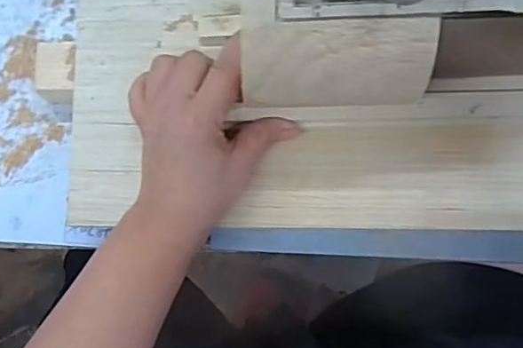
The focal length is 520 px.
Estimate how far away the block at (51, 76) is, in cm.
38.3
